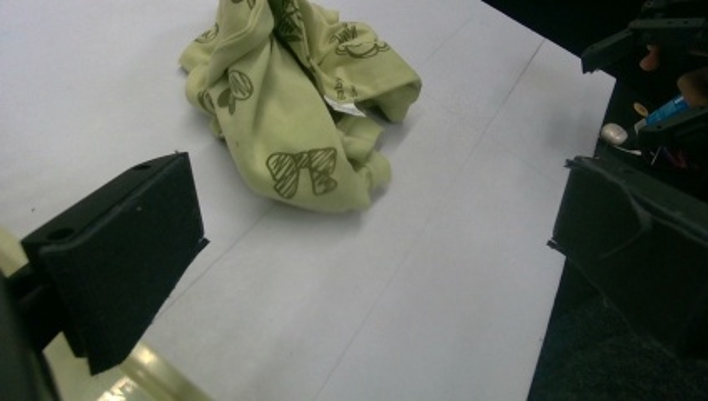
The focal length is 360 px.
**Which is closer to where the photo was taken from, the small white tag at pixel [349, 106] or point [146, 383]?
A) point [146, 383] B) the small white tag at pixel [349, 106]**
A

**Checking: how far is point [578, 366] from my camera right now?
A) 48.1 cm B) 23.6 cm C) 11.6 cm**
B

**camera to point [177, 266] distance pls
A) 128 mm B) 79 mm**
B

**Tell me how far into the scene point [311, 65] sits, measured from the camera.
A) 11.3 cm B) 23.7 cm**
B

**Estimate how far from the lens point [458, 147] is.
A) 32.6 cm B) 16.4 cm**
A

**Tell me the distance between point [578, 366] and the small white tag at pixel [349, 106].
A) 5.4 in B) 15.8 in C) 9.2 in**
C

